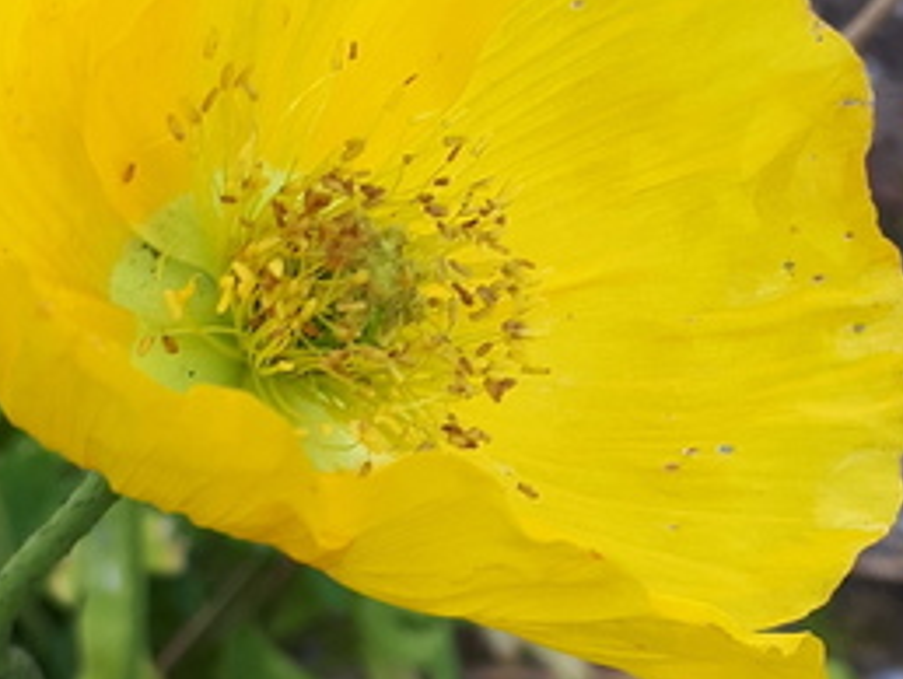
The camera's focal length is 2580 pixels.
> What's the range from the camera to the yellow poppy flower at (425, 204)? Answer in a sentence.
From the lens, the yellow poppy flower at (425, 204) is about 6.6 in away.
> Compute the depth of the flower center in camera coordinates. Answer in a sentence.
The range from the camera to the flower center is 6.3 in.
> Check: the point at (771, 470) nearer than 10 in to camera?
yes
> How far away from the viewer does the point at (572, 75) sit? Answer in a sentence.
The point at (572, 75) has a depth from the camera of 6.5 in.
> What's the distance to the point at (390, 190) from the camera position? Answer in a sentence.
Judging by eye, the point at (390, 190) is 6.6 in from the camera.
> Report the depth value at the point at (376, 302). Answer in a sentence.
The distance from the camera to the point at (376, 302) is 6.3 in.
